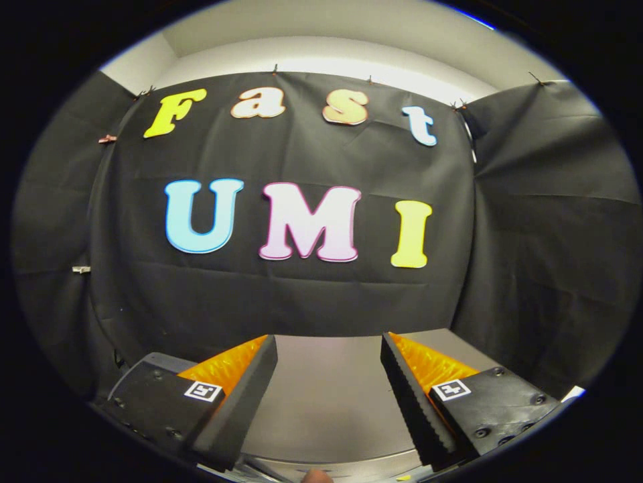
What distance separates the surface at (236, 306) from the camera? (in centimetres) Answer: 74.0
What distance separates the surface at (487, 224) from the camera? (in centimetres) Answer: 78.8
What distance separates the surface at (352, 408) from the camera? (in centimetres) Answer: 18.3
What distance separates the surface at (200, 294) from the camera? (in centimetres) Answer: 71.7
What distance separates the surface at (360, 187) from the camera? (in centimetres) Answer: 80.8
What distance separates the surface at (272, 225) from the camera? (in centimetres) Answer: 77.0
